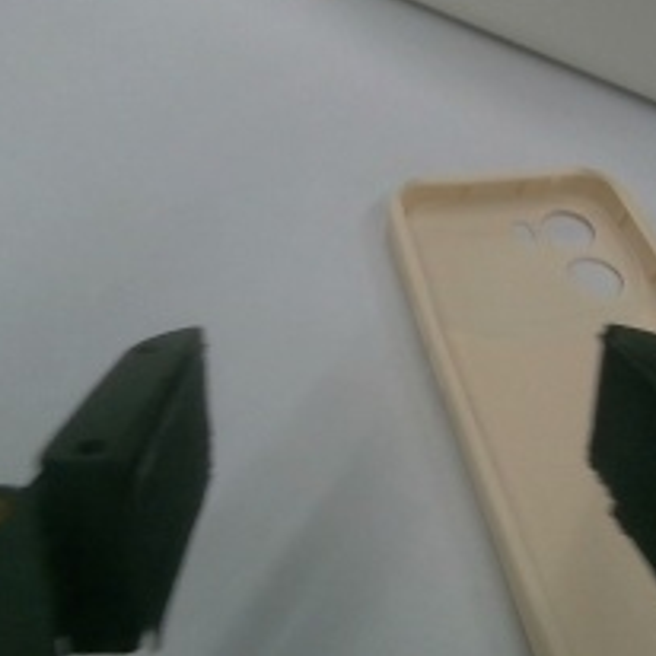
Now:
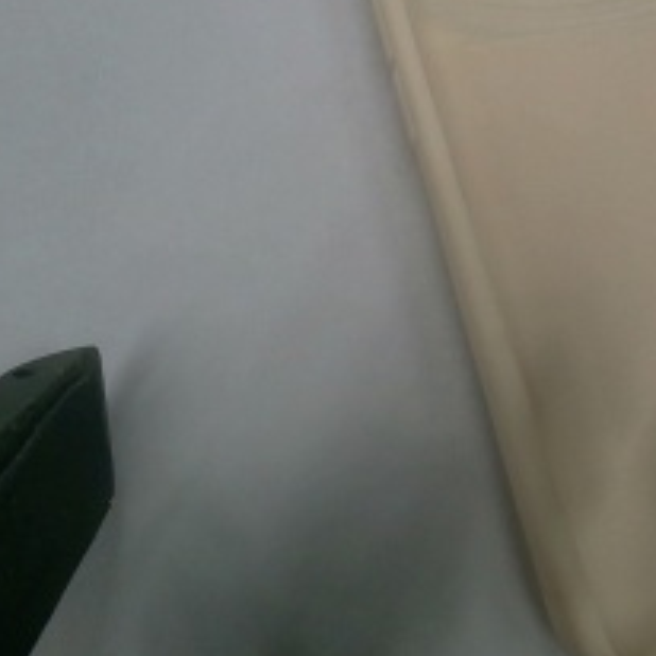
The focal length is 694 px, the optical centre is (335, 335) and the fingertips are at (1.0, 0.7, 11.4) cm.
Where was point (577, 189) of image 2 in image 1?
[554, 430]
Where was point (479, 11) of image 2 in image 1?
[481, 322]
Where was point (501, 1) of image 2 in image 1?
[495, 317]
